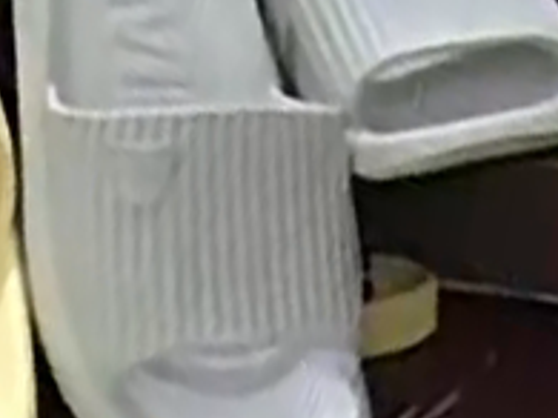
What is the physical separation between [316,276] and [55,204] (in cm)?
9.8

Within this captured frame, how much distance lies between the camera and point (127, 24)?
2.385 ft

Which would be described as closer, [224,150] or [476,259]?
[224,150]

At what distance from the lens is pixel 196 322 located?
657mm

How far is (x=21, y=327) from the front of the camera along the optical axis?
2.233ft

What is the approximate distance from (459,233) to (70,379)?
0.533ft

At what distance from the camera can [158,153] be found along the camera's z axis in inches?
25.74

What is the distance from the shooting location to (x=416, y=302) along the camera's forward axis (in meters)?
0.756

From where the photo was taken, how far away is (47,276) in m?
0.673

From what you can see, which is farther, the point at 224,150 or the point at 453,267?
the point at 453,267

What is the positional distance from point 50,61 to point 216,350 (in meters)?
0.131

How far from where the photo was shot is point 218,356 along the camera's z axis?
0.662 metres

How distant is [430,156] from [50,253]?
14.1 centimetres

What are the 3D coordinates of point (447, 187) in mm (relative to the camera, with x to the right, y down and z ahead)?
(63, -8, 694)

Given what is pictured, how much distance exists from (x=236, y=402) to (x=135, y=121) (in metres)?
0.105

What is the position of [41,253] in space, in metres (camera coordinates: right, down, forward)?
(-0.085, 0.016, 0.679)

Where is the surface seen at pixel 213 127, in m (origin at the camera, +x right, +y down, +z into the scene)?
(-0.023, -0.029, 0.654)

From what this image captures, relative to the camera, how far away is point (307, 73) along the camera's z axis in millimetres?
762

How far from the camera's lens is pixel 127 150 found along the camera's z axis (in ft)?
2.164

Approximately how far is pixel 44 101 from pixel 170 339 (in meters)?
0.108
